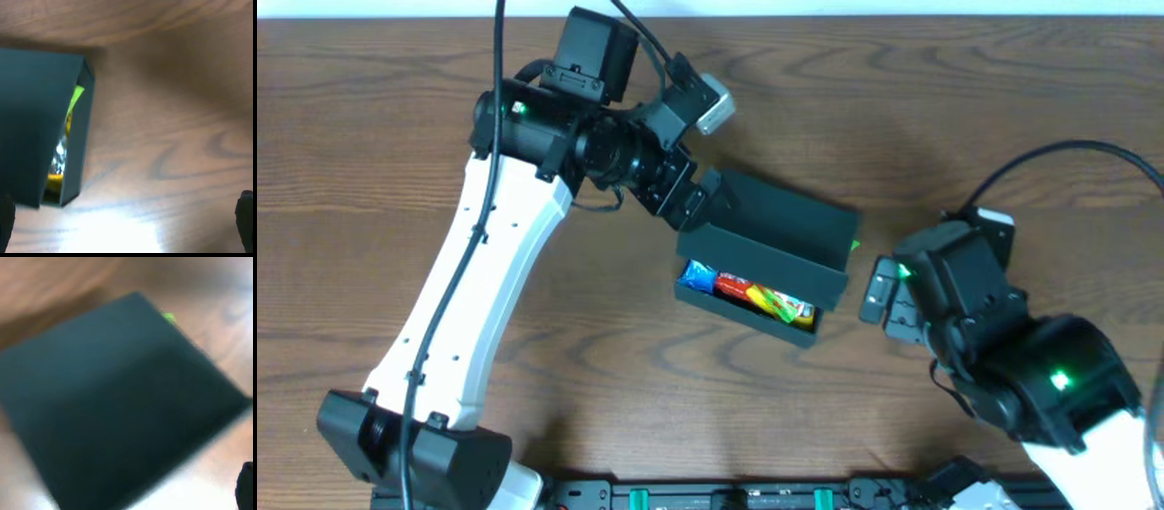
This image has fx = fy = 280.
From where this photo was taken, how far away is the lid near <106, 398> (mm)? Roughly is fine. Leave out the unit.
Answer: 267
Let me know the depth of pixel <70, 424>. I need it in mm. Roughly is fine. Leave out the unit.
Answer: 252
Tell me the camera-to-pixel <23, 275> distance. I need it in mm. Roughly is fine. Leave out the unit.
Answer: 374
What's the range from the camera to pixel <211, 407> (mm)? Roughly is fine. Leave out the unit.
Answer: 276
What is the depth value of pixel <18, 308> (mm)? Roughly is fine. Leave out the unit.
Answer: 363
